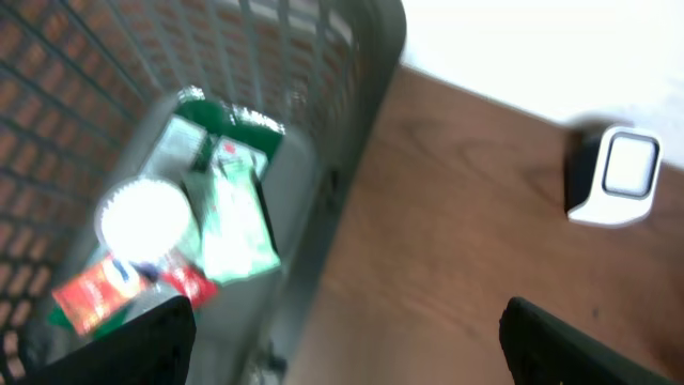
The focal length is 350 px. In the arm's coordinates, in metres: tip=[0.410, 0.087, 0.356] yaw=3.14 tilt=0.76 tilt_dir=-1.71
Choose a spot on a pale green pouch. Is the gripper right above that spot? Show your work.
Pale green pouch: pixel (238, 252)
Spot straight below the gripper: (304, 300)
Gap right in the image: about -0.078 m
Gap up in the image: about 0.051 m
Image right, in the arm's axes = (cos(yaw), sin(yaw)) = (cos(3.14), sin(3.14)) = (-1.000, 0.002)
Image up, in the arm's axes = (-sin(yaw), cos(yaw)) = (-0.002, -1.000)
Move = gap right * image right + gap up * image up = -0.078 * (-1.000, 0.002) + 0.051 * (-0.002, -1.000) = (0.078, -0.051) m
New position = tip + move = (0.410, 0.087) + (0.078, -0.051) = (0.488, 0.036) m
Length of the move = sqrt(0.078^2 + (-0.051)^2) = 0.093 m
Lined up (within 0.02 m)? 0.093 >= 0.02, so no
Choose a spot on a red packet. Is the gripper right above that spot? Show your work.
Red packet: pixel (100, 290)
Spot straight below the gripper: (304, 300)
Gap right in the image: about -0.210 m
Gap up in the image: about 0.008 m
Image right, in the arm's axes = (cos(yaw), sin(yaw)) = (cos(3.14), sin(3.14)) = (-1.000, 0.002)
Image up, in the arm's axes = (-sin(yaw), cos(yaw)) = (-0.002, -1.000)
Move = gap right * image right + gap up * image up = -0.210 * (-1.000, 0.002) + 0.008 * (-0.002, -1.000) = (0.210, -0.008) m
New position = tip + move = (0.410, 0.087) + (0.210, -0.008) = (0.620, 0.079) m
Length of the move = sqrt(0.210^2 + (-0.008)^2) = 0.210 m
Lined up (within 0.02 m)? 0.210 >= 0.02, so no
